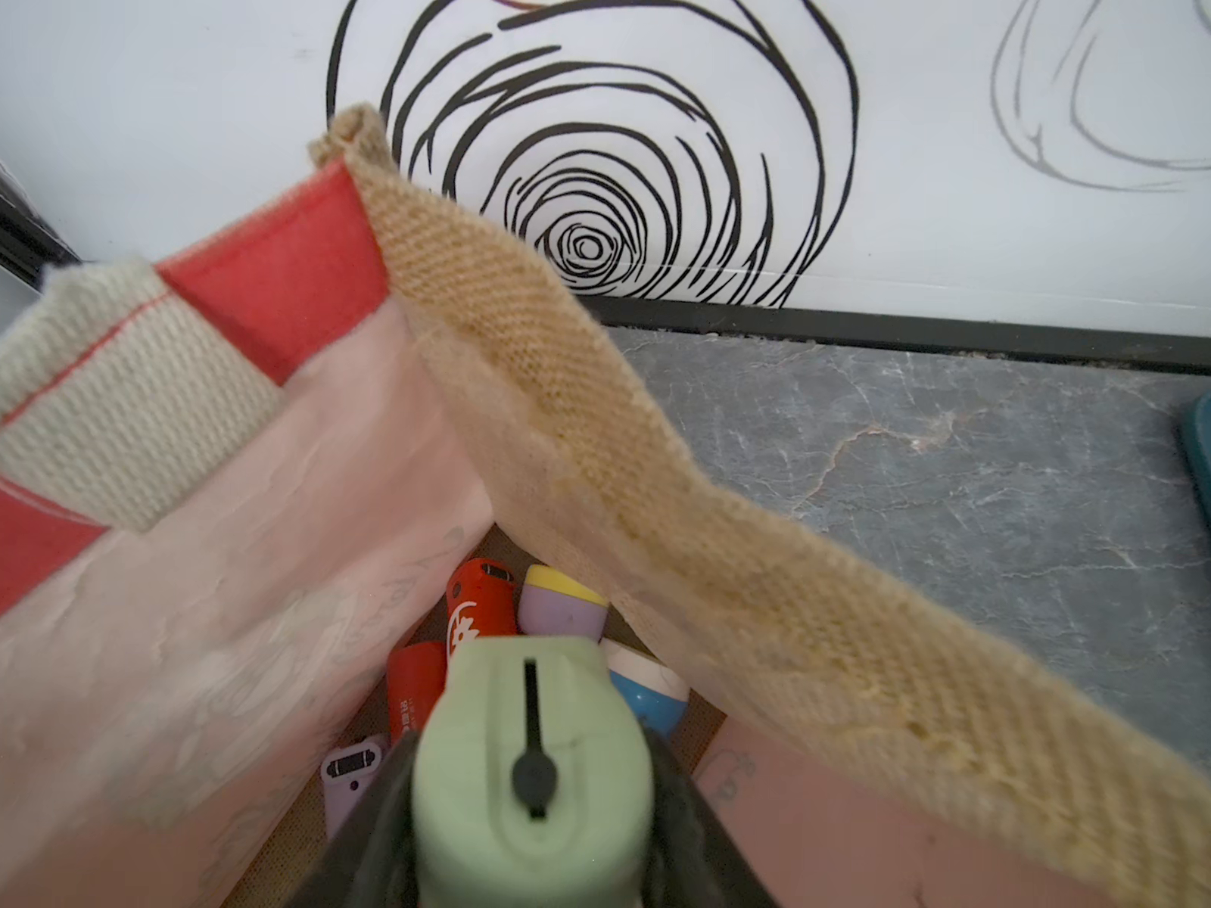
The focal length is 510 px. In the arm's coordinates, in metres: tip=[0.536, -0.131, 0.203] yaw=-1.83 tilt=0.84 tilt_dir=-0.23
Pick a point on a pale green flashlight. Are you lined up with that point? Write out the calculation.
Pale green flashlight: pixel (521, 849)
Spot straight below the gripper: (532, 746)
Offset right in the image ~ -0.001 m
Offset up in the image ~ -0.008 m
Image right, in the arm's axes = (cos(yaw), sin(yaw)) = (cos(-1.83), sin(-1.83)) = (-0.256, -0.967)
Image up, in the arm's axes = (-sin(yaw), cos(yaw)) = (0.967, -0.256)
Move = offset right * image right + offset up * image up = -0.001 * (-0.256, -0.967) + (-0.008) * (0.967, -0.256) = (-0.007, 0.003) m
Target = tip + move = (0.536, -0.131) + (-0.007, 0.003) = (0.529, -0.128) m
Distance to move = sqrt((-0.007)**2 + 0.003**2) = 0.008 m
Lined up (within 0.02 m)? 0.008 < 0.02, so yes
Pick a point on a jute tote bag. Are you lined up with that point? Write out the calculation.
Jute tote bag: pixel (597, 376)
Spot straight below the gripper: (532, 746)
Offset right in the image ~ 0.011 m
Offset up in the image ~ 0.051 m
Image right, in the arm's axes = (cos(yaw), sin(yaw)) = (cos(-1.83), sin(-1.83)) = (-0.256, -0.967)
Image up, in the arm's axes = (-sin(yaw), cos(yaw)) = (0.967, -0.256)
Move = offset right * image right + offset up * image up = 0.011 * (-0.256, -0.967) + 0.051 * (0.967, -0.256) = (0.047, -0.024) m
Target = tip + move = (0.536, -0.131) + (0.047, -0.024) = (0.583, -0.155) m
Distance to move = sqrt(0.047**2 + (-0.024)**2) = 0.053 m
Lined up (within 0.02 m)? 0.053 >= 0.02, so no
